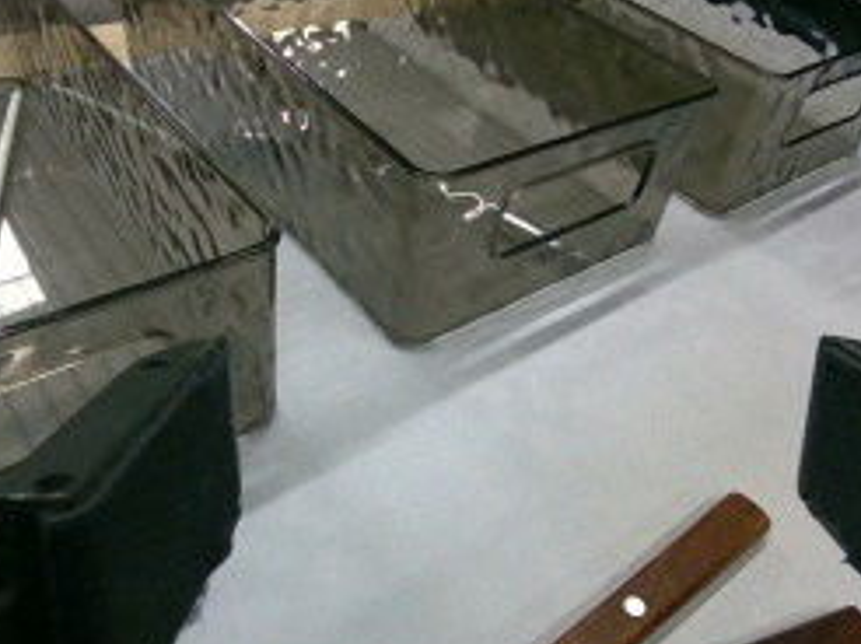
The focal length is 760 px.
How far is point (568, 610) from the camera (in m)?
0.217
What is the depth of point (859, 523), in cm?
8.4
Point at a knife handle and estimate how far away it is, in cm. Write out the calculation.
Location: (628, 614)
Edges: (630, 579), (667, 621)
Apparent span = √((667 − 630)² + (621 − 579)²) = 56 px
Actual span ≈ 1.5 cm
Distance from the camera = focal length × actual span / apparent span = 760 × 1.5 / 56 = 20.4 cm
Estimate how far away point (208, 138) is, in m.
0.354
